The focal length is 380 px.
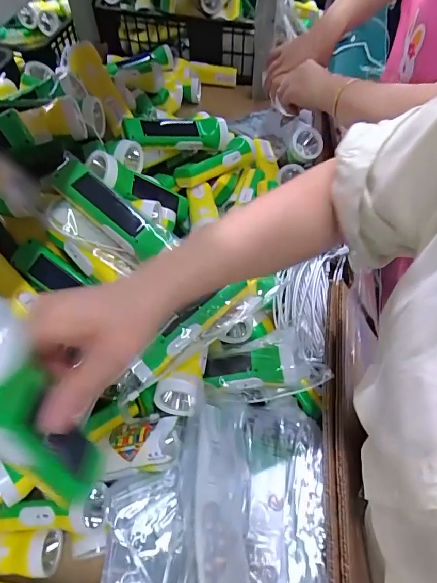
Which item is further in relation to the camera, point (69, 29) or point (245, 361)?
point (69, 29)

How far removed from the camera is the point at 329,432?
0.41m

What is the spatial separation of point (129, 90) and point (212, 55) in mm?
334

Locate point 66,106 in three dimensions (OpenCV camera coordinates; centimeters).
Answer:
(-18.8, -22.5, 49.4)

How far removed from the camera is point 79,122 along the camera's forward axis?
1.638 feet

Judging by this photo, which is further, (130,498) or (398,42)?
(398,42)

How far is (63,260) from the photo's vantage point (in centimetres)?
46.7

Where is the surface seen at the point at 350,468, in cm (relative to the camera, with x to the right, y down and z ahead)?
(13.7, 18.5, 38.2)

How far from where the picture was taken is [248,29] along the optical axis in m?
0.90

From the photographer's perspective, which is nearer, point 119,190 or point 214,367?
point 214,367

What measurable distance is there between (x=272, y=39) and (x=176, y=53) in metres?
0.26

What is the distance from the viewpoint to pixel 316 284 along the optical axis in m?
0.52

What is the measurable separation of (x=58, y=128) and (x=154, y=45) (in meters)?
0.59

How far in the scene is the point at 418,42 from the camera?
0.55 m

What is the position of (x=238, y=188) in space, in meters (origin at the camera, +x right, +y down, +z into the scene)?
(0.033, -0.170, 0.659)

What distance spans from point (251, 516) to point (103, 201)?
0.38m

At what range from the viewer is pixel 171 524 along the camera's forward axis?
0.39m

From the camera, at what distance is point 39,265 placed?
1.475ft

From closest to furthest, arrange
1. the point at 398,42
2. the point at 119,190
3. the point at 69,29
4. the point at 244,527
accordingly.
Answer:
1. the point at 244,527
2. the point at 119,190
3. the point at 398,42
4. the point at 69,29

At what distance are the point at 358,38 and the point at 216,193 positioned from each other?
0.74 m

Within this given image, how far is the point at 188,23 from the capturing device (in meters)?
0.93

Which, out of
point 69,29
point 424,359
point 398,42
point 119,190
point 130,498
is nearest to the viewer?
point 424,359

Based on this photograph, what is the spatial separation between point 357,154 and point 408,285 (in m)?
0.11
